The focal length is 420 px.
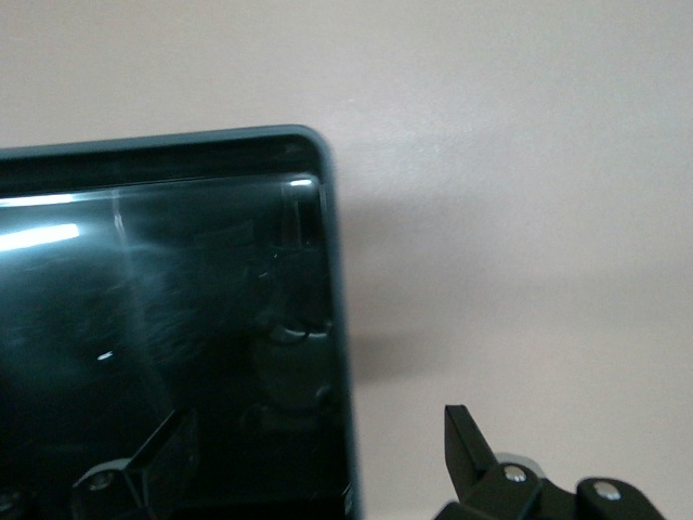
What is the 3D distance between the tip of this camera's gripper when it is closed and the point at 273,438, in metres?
0.145

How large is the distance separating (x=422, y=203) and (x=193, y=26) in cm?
17.5

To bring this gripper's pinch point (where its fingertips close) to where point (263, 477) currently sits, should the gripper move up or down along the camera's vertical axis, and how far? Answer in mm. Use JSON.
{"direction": "down", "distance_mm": 91}

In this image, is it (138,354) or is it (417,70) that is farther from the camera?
(138,354)

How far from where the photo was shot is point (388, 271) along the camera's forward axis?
0.894 feet

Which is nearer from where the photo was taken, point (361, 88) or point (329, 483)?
point (361, 88)

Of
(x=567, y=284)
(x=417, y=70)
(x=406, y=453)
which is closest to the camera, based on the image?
(x=417, y=70)

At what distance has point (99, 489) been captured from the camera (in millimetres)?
100

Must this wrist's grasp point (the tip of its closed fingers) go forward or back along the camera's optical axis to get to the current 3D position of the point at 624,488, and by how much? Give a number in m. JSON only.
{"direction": "back", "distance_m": 0.070}

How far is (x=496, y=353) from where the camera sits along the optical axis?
0.923ft

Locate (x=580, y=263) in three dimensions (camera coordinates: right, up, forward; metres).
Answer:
(0.151, -0.001, 0.271)

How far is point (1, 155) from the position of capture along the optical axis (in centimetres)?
25.6

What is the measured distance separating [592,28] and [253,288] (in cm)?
26.1

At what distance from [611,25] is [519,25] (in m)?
0.055

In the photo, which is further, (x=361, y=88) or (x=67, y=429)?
(x=67, y=429)

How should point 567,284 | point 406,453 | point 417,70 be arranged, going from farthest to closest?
point 406,453 > point 567,284 > point 417,70

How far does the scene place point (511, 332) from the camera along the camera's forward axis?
0.914ft

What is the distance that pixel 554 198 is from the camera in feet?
0.866

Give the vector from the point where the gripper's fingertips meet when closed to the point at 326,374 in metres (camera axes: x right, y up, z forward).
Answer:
(-0.005, -0.016, 0.119)

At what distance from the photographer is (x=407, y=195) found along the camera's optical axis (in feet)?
0.867

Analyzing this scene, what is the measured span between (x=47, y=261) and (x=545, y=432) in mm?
353

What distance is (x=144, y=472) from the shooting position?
0.370ft

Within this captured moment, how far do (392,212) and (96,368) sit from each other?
222 millimetres

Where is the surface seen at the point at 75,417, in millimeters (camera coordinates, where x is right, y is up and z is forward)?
(-187, -107, 284)

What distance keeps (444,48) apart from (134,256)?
0.760 ft

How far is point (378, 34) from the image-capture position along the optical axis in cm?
24.9

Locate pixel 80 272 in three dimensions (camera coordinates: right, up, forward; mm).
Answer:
(-174, -7, 269)
